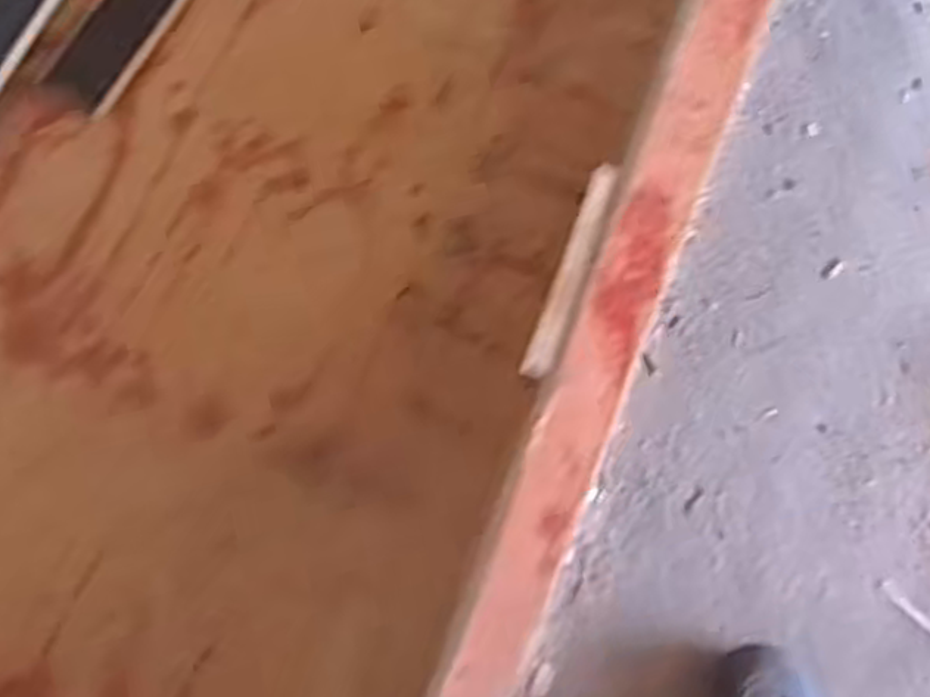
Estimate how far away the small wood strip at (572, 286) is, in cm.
75.1
